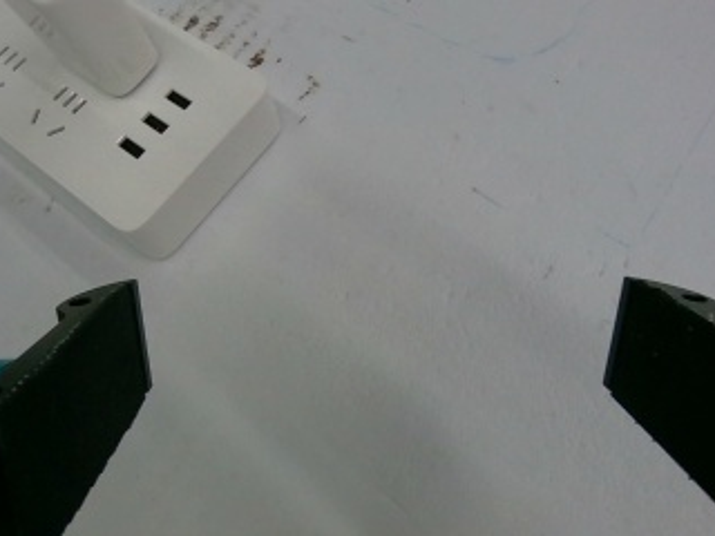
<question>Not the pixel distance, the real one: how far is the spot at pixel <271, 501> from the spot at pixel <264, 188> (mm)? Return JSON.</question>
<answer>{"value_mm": 125}</answer>
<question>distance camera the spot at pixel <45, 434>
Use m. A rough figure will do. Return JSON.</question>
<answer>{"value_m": 0.06}</answer>
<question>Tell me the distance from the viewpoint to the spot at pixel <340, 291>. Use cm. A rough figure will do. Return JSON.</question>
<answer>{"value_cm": 19}</answer>
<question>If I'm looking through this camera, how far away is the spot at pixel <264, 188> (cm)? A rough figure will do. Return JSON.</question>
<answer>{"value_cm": 21}</answer>
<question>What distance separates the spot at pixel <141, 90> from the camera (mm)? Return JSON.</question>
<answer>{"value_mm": 197}</answer>
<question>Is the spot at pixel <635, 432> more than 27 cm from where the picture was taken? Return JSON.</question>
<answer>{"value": false}</answer>
